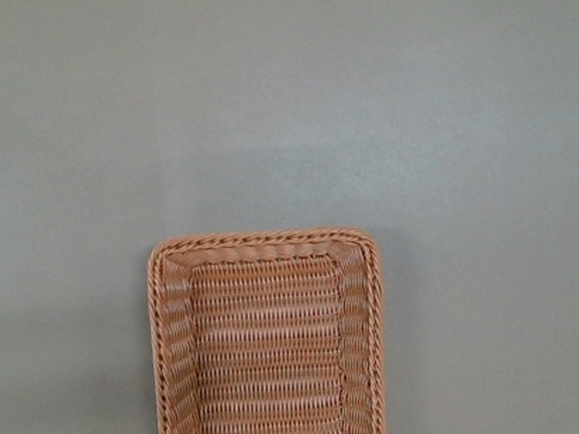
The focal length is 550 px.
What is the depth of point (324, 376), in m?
0.636
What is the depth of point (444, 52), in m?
0.610
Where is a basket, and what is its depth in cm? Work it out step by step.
Position in the image: (266, 317)
Opposite edges: (156, 392), (381, 380)
Apparent span = sqrt((381 - 156)^2 + (392 - 380)^2) = 225 px
Physical span: about 23.8 cm
Depth = focal length * physical span / apparent span = 550 * 23.8 / 225 = 58.2 cm
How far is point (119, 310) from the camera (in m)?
0.630
